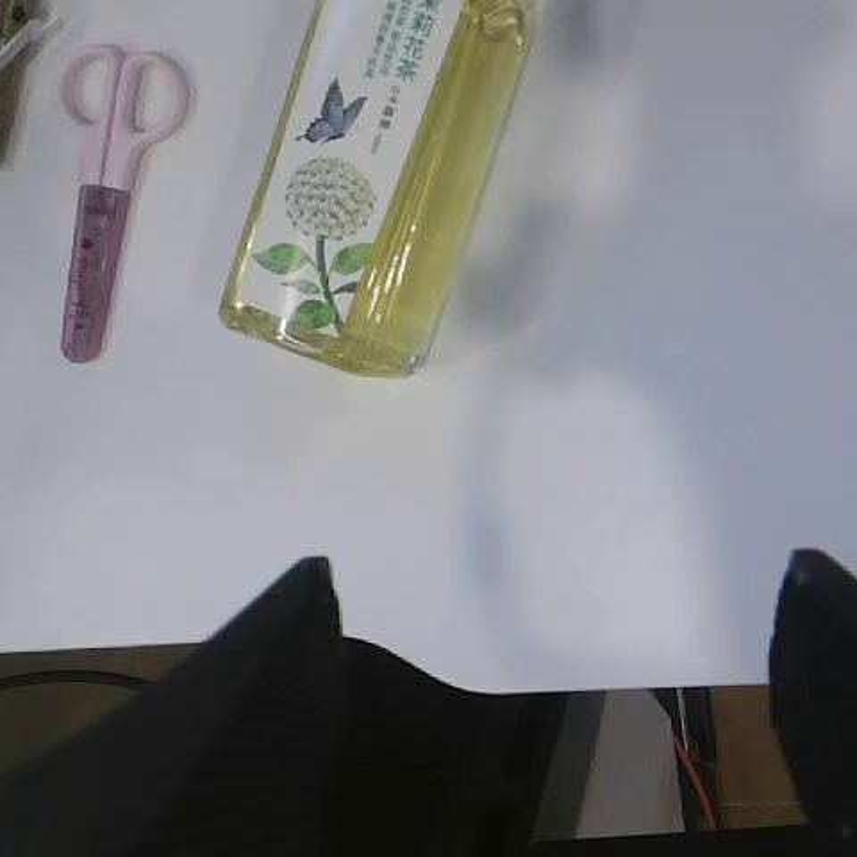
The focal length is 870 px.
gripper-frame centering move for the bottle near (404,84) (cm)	left 4, up 5
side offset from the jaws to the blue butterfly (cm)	left 6
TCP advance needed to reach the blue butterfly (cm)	18
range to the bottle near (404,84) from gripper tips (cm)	19
